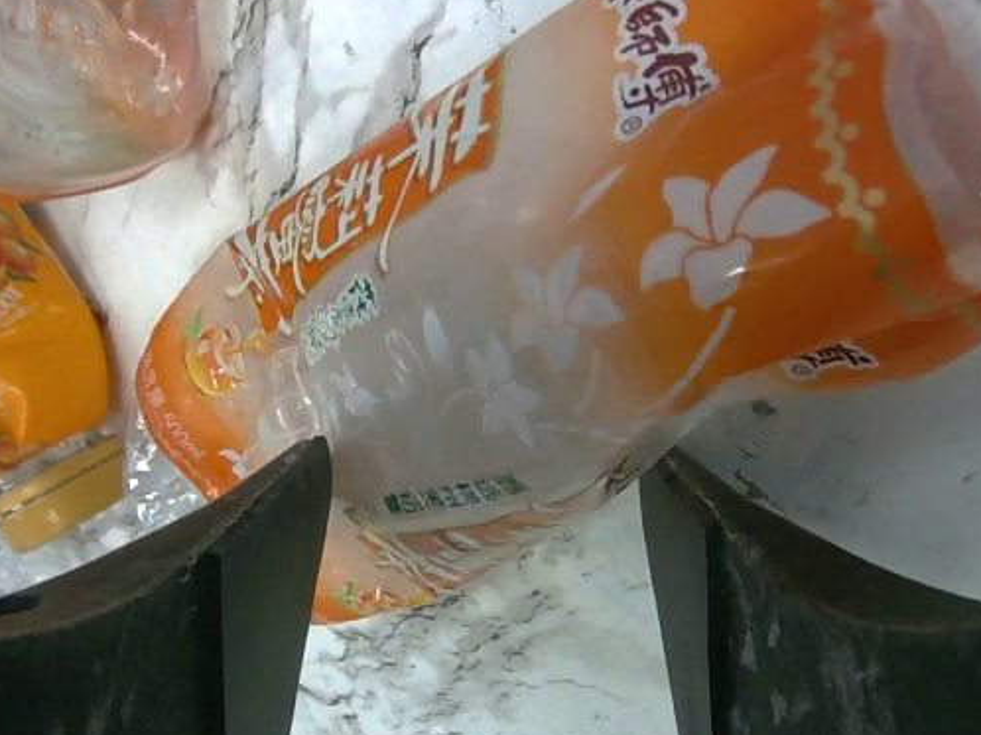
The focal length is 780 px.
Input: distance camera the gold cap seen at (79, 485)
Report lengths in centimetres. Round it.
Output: 23 centimetres.
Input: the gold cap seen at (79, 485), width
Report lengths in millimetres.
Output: 19 millimetres.
